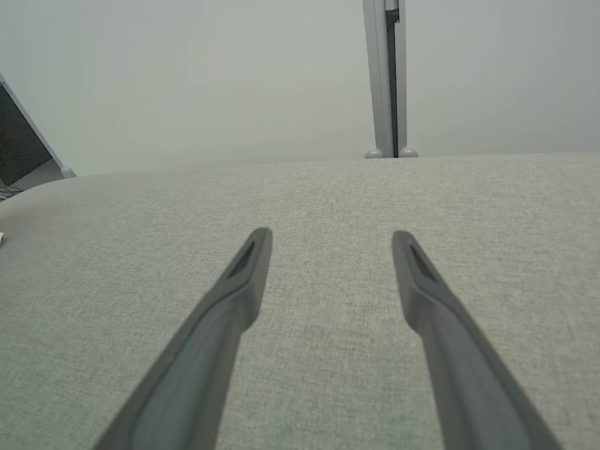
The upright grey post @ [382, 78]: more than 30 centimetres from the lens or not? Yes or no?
Yes.
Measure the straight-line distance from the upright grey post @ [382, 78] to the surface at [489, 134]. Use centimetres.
Around 22.3 centimetres.
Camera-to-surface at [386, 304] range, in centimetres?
Around 17.3 centimetres.
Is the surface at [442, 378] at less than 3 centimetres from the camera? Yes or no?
No.
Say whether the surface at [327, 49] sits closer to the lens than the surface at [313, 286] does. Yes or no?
No.
